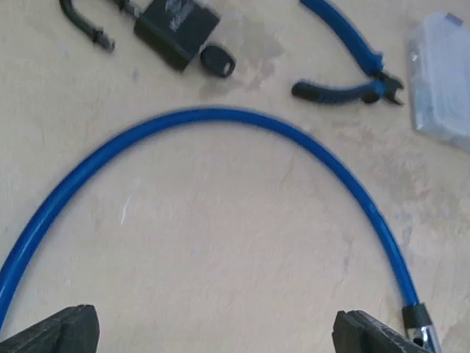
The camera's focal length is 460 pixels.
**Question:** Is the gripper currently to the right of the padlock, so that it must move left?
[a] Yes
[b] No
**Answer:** a

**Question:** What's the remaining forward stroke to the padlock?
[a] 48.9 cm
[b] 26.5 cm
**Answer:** b

